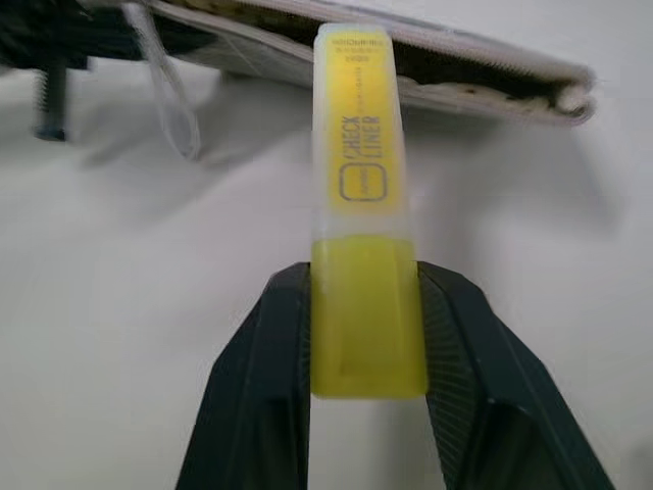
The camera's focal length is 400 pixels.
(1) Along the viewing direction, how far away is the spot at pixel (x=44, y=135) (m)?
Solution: 0.194 m
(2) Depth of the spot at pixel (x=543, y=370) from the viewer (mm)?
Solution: 63 mm
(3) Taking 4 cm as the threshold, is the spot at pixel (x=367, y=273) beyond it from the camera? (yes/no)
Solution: yes
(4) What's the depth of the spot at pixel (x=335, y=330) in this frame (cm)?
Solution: 8.2 cm
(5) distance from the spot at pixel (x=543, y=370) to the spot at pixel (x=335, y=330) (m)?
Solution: 0.038 m
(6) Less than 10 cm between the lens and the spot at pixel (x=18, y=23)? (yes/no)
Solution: no
